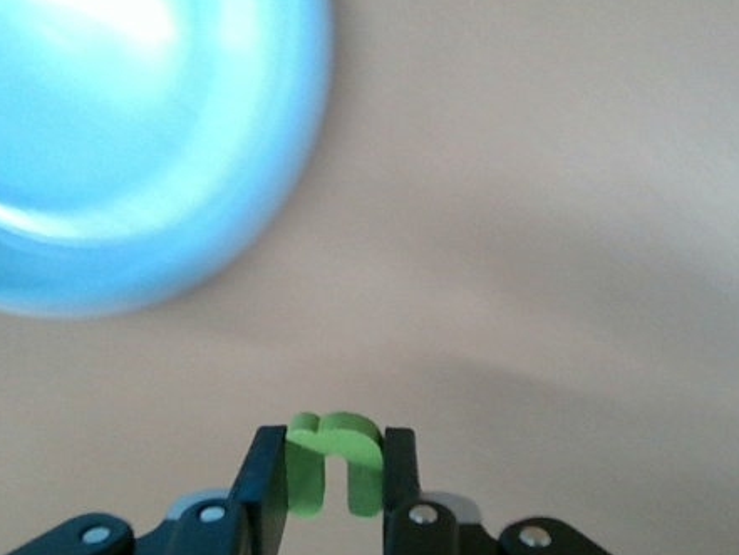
Work out how far the small green letter at [307, 475] is from the camera's viewpoint. In cm, please.

15.5 cm

how about point [458, 212], is it farther than 10 cm from the camera

yes

Of point [392, 388] and point [158, 56], which one is farther from the camera?

point [392, 388]

What's the range from the camera to point [330, 530]? In cm, please.

28.3 cm

what is distance of point [687, 446] to the camera
In cm, please.

27.2 cm

